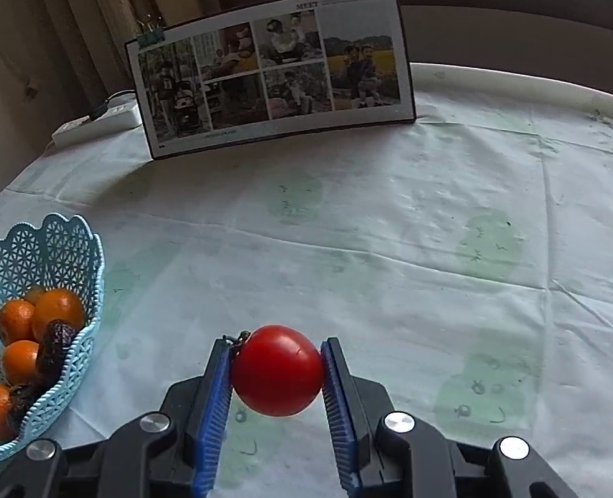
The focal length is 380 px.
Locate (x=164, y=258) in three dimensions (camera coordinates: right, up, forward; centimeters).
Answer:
(-11.0, -0.8, 28.4)

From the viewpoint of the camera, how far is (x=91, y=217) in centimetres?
35.3

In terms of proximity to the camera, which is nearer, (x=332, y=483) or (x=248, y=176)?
(x=332, y=483)

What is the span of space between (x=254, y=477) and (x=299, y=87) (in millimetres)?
342

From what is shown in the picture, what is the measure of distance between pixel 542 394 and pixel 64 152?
0.675 meters

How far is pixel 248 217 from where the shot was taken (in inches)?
11.88

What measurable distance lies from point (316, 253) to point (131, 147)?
1.126 ft

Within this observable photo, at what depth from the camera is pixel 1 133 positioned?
670mm

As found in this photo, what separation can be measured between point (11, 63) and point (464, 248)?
100.9 centimetres

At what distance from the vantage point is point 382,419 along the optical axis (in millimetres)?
78

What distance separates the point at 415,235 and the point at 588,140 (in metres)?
0.238

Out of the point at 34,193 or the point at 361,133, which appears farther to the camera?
the point at 34,193

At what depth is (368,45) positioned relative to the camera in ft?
1.107

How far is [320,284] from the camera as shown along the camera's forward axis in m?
0.240

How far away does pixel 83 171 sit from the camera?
44.6cm

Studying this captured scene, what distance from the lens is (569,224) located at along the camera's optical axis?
233mm

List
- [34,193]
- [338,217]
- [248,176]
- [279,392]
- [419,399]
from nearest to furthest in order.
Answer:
[279,392], [419,399], [338,217], [248,176], [34,193]

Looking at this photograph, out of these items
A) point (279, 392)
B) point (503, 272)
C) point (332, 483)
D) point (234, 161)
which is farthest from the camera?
point (234, 161)

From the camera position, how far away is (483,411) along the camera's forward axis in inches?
6.36

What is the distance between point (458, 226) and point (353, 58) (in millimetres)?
204

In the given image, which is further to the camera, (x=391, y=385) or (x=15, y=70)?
(x=15, y=70)

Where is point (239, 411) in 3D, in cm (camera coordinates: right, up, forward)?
(-3.4, -8.4, 18.5)

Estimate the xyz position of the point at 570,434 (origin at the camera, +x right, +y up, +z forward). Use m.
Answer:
(0.132, -0.089, 0.139)
